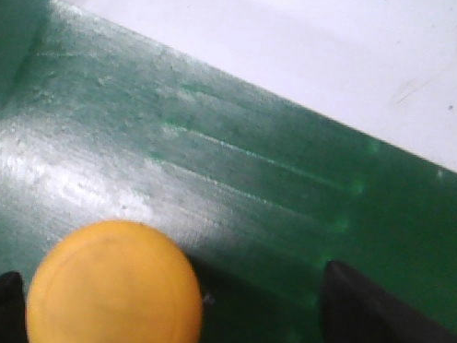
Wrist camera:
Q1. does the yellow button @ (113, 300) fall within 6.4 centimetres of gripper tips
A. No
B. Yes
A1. B

